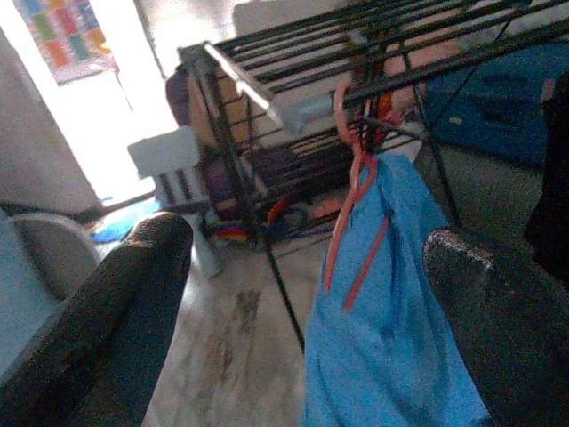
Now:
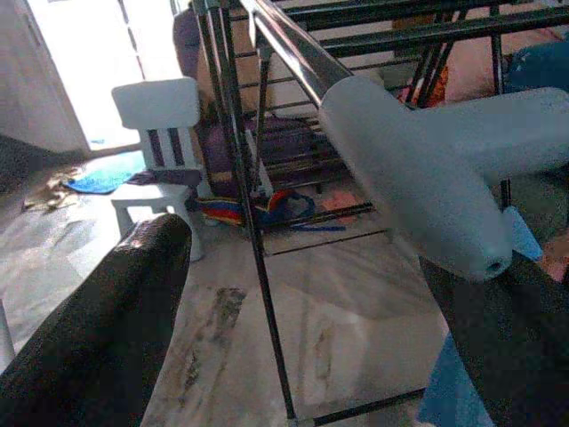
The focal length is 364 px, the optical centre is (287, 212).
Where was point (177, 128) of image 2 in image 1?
[183, 169]
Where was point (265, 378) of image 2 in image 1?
[286, 349]
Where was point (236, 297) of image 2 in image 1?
[253, 297]
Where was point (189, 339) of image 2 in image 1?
[220, 334]
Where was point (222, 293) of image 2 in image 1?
[241, 296]
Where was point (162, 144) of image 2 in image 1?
[172, 184]
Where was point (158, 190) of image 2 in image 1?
hidden
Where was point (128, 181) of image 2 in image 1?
hidden
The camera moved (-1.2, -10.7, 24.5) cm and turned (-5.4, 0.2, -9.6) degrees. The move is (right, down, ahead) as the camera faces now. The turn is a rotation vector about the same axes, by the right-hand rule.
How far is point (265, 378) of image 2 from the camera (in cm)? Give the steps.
In image 1: (286, 349)
Lens distortion: small
Without the rotation = (286, 349) rotated by (5.4, -0.2, 9.6) degrees = (265, 309)
Disparity in y = 309 − 378 = -69 px
Pixels from centre = 309 − 212 = 97 px
Depth = (focal length × move down − pixels from centre × move ahead) ÷ disparity = (364 × (-10.7) − 97 × 24.5) ÷ (-69) = (-3894.8 − 2376.5) ÷ (-69) = -6271.3 ÷ (-69) = 90.9 cm
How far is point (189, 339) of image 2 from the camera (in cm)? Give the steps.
In image 1: (220, 334)
Lens distortion: small
Without the rotation = (220, 334) rotated by (5.4, -0.2, 9.6) degrees = (204, 285)
Disparity in y = 285 − 339 = -54 px
Pixels from centre = 285 − 212 = 73 px
Depth = (focal length × move down − pixels from centre × move ahead) ÷ disparity = (364 × (-10.7) − 73 × 24.5) ÷ (-54) = (-3894.8 − 1788.5) ÷ (-54) = -5683.3 ÷ (-54) = 105.2 cm
